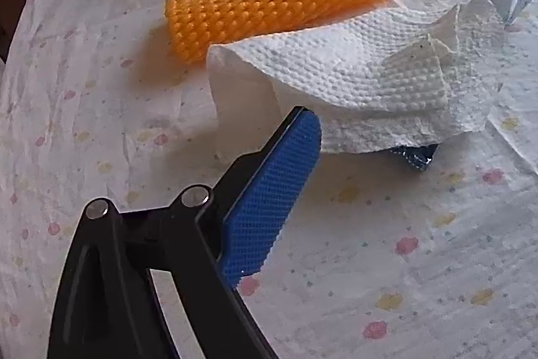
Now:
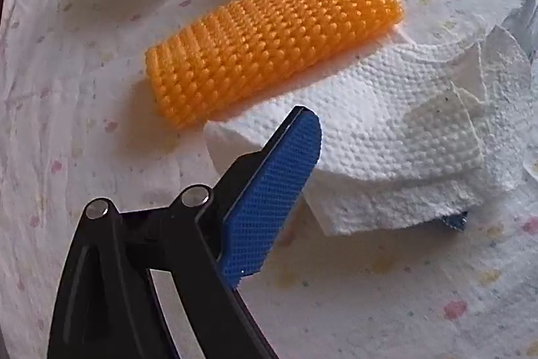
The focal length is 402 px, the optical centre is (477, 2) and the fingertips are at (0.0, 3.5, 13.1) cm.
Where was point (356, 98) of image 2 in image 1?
[344, 44]
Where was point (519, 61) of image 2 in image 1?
[494, 22]
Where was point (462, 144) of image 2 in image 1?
[428, 84]
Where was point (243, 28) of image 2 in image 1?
out of view
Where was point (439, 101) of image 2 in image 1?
[415, 48]
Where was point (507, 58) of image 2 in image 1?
[483, 19]
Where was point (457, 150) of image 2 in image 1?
[423, 89]
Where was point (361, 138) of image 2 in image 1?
[341, 73]
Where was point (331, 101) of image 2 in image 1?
[321, 43]
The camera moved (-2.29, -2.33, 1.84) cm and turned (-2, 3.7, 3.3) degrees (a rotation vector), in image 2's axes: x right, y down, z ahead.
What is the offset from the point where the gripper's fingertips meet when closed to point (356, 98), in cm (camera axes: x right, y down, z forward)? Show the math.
In image 1: (344, 44)
Lens distortion: small
Without the rotation = (344, 44) rotated by (2, -3.7, -3.3) degrees = (317, 39)
Shift in y = 39 − 98 = -59 px
Pixels from centre = 39 − 2 = 37 px
Depth = (focal length × move down − pixels from centre × move ahead) ÷ shift = (402 × (-2.33) − 37 × 1.84) ÷ (-59) = (-936.66 − 68.08) ÷ (-59) = -1004.74 ÷ (-59) = 17.0 cm
Right of the camera ≈ -5.4 cm
Down from the camera ≈ 4.3 cm
Offset = (right, down, depth) − fingertips = (-5.4, 4.3, 17.0) − (0.0, 3.5, 13.1) = (-5.4, 0.8, 3.9) cm
Between the fingers? no
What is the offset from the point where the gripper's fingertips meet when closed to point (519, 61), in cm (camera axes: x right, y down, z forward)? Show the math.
In image 1: (494, 22)
Lens distortion: small
Without the rotation = (494, 22) rotated by (2, -3.7, -3.3) degrees = (469, 8)
Shift in y = 8 − 61 = -53 px
Pixels from centre = 8 − 2 = 6 px
Depth = (focal length × move down − pixels from centre × move ahead) ÷ shift = (402 × (-2.33) − 6 × 1.84) ÷ (-53) = (-936.66 − 11.04) ÷ (-53) = -947.7 ÷ (-53) = 17.9 cm
Right of the camera = (x − centre x) × depth ÷ focal length = (519 − 477) × 17.9 ÷ 402 = 1.9 cm
Down from the camera = (y − centre y) × depth ÷ focal length = (61 − 2) × 17.9 ÷ 402 = 2.6 cm
Offset = (right, down, depth) − fingertips = (1.9, 2.6, 17.9) − (0.0, 3.5, 13.1) = (1.9, -0.9, 4.8) cm
Between the fingers? no
